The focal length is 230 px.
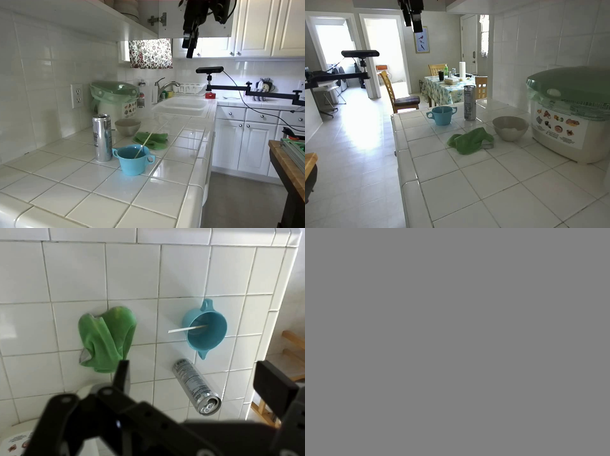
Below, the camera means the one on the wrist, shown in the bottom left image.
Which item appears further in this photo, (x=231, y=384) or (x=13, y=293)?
(x=231, y=384)

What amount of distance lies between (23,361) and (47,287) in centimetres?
17.3

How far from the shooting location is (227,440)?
8.6 centimetres

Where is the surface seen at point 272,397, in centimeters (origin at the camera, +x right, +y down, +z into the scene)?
(7.1, 3.3, 13.8)

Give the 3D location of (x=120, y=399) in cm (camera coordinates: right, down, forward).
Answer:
(-1.5, 2.7, 10.8)

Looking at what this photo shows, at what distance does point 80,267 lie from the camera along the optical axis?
0.446 metres

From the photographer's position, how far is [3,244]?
398mm

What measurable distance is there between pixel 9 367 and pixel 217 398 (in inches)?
17.51

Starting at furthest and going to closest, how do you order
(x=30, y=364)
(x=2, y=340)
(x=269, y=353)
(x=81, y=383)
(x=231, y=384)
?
(x=269, y=353), (x=231, y=384), (x=81, y=383), (x=30, y=364), (x=2, y=340)

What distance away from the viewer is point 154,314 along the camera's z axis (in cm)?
52.9

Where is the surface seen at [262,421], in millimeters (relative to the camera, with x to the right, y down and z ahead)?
(861, 625, 1840)

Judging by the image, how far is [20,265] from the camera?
0.418m

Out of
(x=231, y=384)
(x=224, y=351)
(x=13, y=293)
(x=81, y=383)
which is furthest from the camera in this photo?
(x=231, y=384)

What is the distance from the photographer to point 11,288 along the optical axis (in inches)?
16.95

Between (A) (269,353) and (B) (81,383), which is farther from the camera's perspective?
(A) (269,353)

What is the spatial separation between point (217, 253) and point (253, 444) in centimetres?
49.1

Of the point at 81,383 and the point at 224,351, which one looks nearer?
the point at 81,383

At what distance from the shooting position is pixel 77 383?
0.555 metres

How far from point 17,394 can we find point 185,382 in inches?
15.12

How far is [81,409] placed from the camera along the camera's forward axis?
109 mm

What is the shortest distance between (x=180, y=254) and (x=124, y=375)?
0.413m

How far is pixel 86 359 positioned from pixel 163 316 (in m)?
0.198

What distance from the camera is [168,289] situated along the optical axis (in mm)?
512
